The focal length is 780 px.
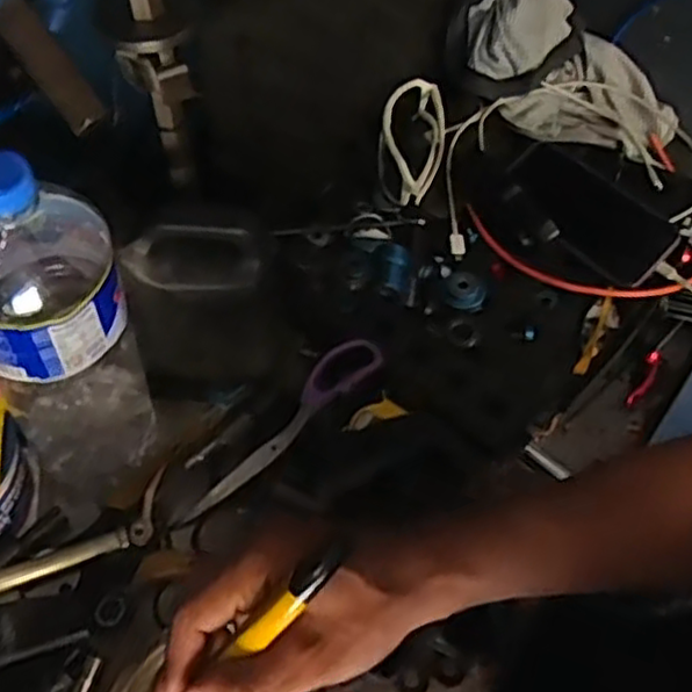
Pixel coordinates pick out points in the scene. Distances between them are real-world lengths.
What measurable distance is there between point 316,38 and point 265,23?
8.0 centimetres

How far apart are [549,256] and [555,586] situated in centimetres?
30.0

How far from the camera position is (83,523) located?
591mm

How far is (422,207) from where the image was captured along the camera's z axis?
2.243 feet

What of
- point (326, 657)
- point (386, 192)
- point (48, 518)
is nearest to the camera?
point (326, 657)

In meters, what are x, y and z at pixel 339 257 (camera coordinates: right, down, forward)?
(-0.005, -0.076, 0.658)

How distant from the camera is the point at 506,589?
408 mm

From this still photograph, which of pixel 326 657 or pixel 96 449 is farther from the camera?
pixel 96 449

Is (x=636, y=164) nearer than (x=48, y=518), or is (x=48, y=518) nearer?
(x=48, y=518)

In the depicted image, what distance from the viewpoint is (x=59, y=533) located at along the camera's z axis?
583 mm

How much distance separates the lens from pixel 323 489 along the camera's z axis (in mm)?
570

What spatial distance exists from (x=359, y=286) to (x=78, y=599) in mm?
306

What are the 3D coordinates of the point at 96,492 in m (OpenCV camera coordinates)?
(-0.185, 0.107, 0.597)

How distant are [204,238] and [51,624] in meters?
0.267

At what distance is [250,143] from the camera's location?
1.910 feet

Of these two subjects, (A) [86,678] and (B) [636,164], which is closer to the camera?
(A) [86,678]

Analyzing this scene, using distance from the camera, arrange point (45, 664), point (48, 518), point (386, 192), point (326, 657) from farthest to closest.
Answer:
point (386, 192) → point (48, 518) → point (45, 664) → point (326, 657)

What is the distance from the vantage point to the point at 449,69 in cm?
71.2

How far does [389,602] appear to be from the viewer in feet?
1.272

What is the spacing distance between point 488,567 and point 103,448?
32.1 centimetres

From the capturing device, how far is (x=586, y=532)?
409mm

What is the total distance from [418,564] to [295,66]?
372mm

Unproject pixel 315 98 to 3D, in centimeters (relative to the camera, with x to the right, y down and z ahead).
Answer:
(-2.5, -20.4, 62.3)
